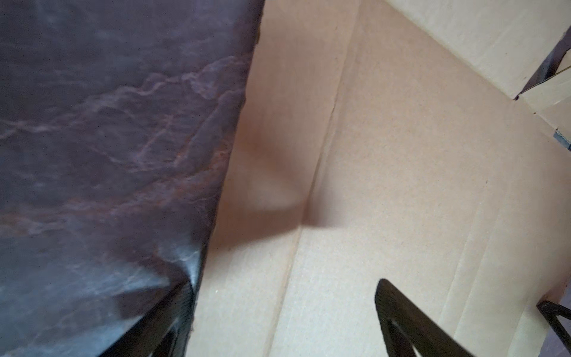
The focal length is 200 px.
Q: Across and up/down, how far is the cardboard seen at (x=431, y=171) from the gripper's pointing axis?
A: Right by 10.3 centimeters, up by 2.9 centimeters.
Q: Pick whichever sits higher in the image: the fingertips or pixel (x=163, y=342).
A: The fingertips.
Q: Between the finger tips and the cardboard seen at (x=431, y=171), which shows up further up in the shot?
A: The cardboard seen at (x=431, y=171).
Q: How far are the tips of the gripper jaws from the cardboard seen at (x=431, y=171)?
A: 12.4 centimeters.
